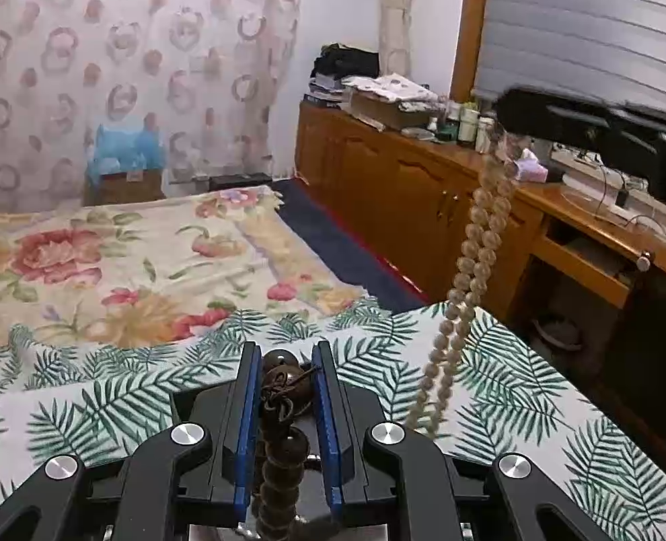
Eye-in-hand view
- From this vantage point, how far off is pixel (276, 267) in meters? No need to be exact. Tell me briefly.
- About 1.09 meters from the camera.
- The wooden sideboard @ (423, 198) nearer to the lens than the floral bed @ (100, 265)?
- no
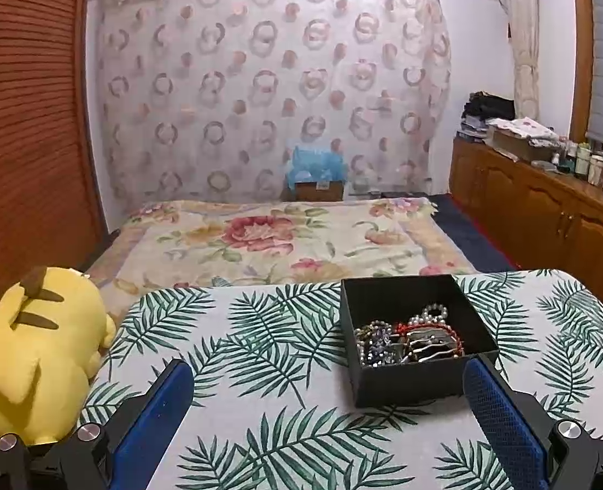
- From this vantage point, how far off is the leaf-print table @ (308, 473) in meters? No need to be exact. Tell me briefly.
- About 0.21 meters from the camera.
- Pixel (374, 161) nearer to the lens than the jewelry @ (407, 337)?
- no
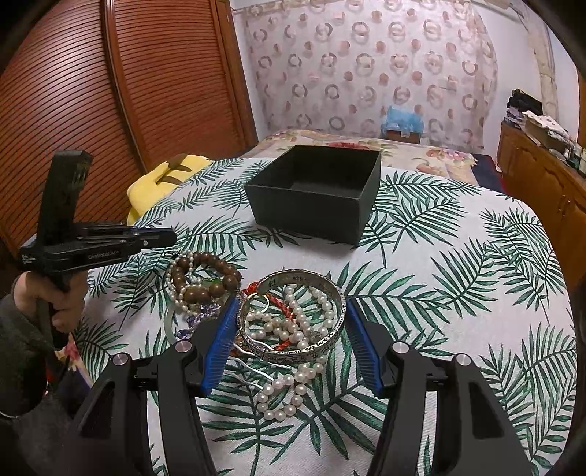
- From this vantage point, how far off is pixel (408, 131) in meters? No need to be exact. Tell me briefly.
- About 1.52 meters from the camera.
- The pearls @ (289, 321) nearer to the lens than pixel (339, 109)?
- yes
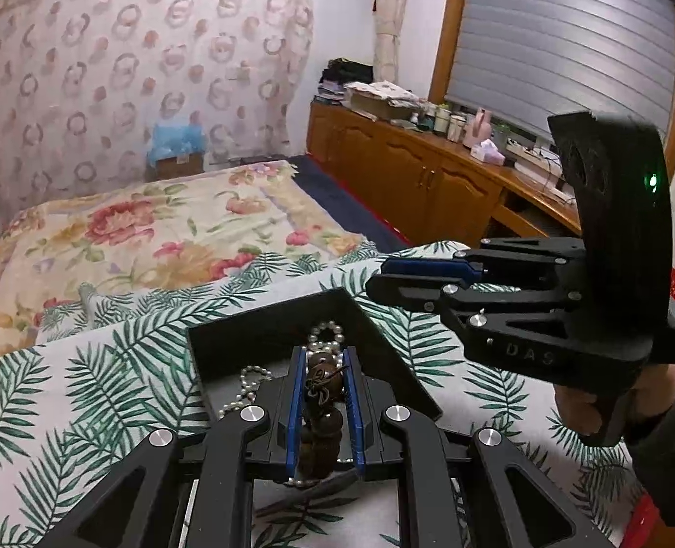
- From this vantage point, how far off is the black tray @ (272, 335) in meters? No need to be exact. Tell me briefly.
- About 0.22 meters from the camera.
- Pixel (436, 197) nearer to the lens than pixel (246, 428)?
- no
